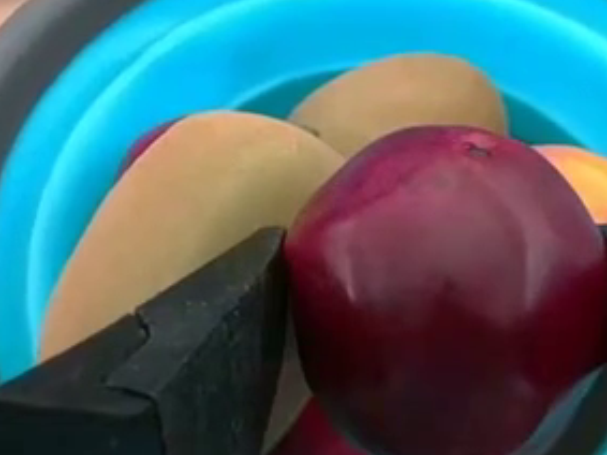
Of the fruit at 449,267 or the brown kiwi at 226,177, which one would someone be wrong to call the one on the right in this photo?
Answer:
the brown kiwi
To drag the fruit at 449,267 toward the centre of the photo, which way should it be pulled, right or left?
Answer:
left
